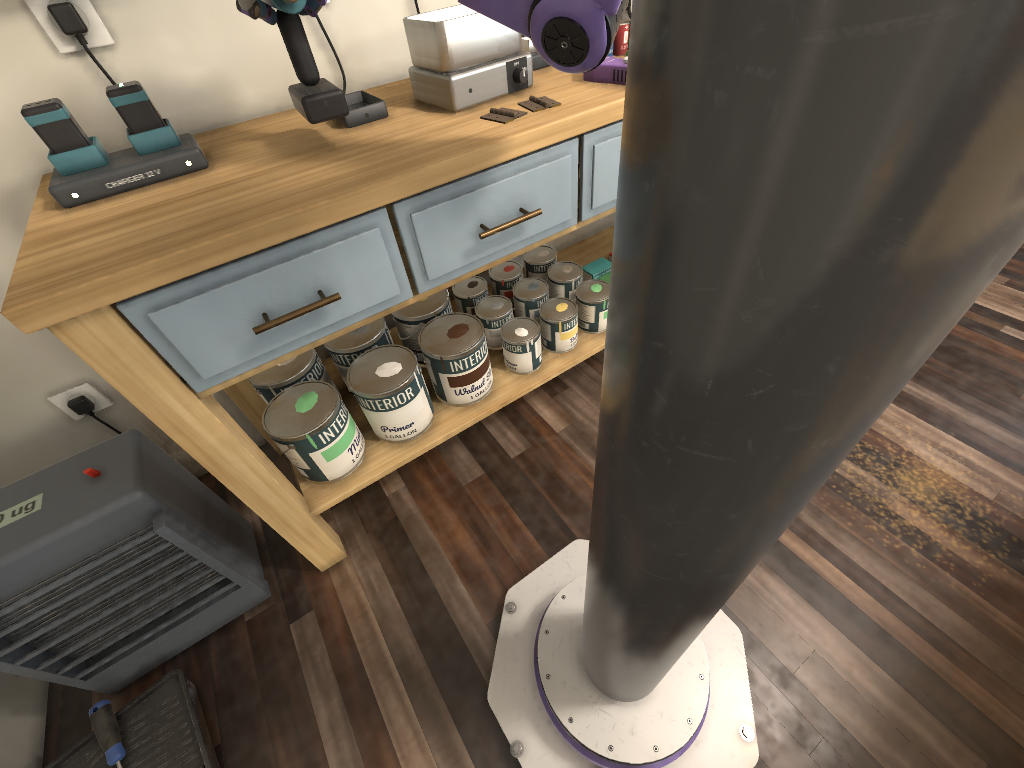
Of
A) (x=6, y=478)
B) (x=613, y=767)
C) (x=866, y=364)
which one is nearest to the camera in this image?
(x=866, y=364)

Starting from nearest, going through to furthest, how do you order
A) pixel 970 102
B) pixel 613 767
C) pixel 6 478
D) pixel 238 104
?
pixel 970 102 < pixel 613 767 < pixel 238 104 < pixel 6 478

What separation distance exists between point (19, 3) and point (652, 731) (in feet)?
5.20

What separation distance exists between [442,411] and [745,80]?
109.8 centimetres

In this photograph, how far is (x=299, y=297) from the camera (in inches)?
26.51

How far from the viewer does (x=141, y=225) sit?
2.027ft

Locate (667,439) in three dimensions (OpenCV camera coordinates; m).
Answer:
(0.082, 0.029, 0.230)

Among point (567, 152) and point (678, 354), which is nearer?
point (678, 354)

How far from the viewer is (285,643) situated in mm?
1026

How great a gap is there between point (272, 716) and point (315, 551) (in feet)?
1.08

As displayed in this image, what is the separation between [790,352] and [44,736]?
61.59 inches

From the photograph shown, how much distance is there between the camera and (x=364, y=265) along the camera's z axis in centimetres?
70.3

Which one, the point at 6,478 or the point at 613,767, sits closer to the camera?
the point at 613,767

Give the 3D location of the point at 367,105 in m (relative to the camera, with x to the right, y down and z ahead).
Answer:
(-0.273, -0.527, 0.829)

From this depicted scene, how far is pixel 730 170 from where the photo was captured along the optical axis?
0.436 feet

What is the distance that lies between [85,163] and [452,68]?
617 millimetres

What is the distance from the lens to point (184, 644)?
1026mm

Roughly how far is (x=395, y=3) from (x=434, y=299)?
25.87 inches

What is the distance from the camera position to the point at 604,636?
0.55 m

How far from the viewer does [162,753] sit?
875mm

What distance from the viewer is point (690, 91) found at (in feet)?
0.43

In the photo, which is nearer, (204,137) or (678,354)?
(678,354)

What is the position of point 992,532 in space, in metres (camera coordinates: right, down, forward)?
(1.144, 0.354, 1.043)
